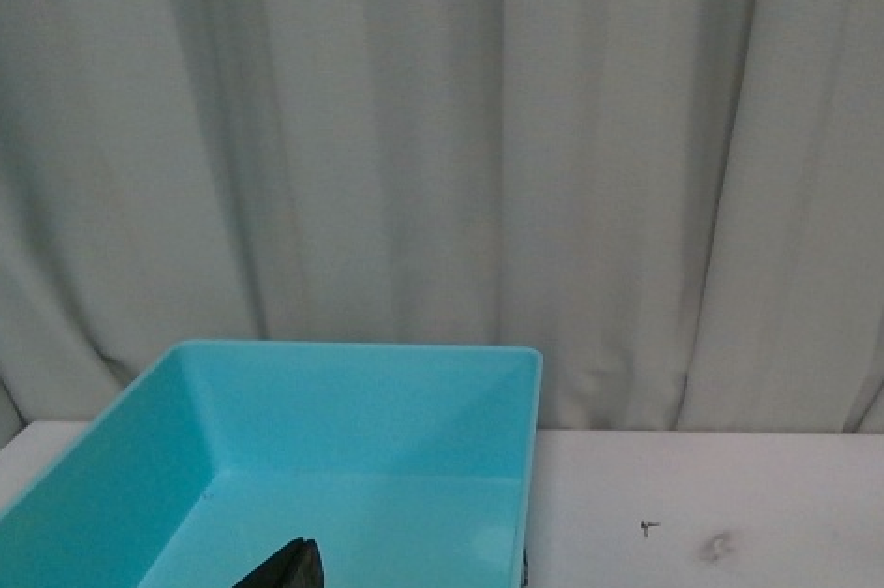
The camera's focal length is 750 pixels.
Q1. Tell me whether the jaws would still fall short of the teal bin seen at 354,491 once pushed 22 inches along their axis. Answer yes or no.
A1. No

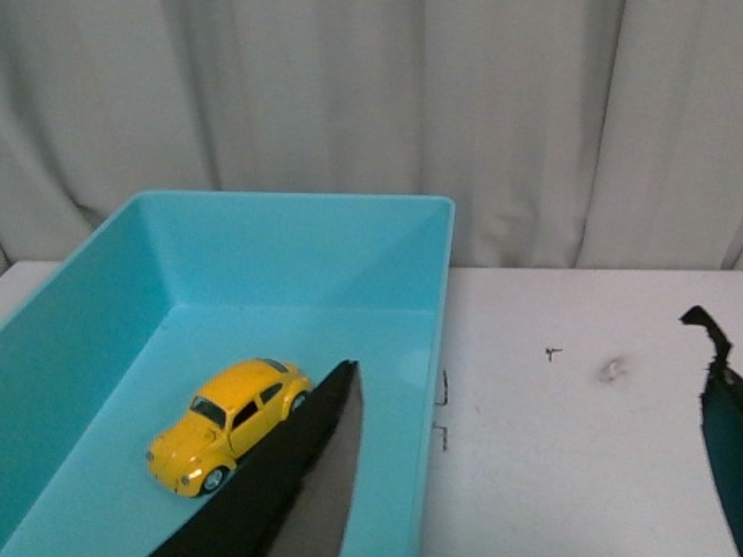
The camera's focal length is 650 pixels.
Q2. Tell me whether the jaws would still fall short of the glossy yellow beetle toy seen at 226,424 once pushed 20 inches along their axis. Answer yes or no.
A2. No

